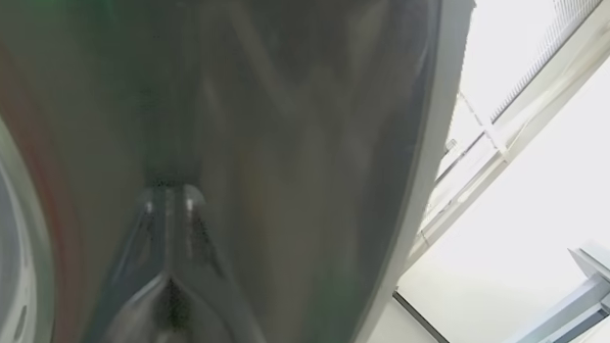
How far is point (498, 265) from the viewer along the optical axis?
2.859 meters

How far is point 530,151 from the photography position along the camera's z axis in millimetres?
2933

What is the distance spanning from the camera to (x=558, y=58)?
2990 millimetres

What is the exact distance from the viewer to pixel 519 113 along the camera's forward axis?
9.964 ft
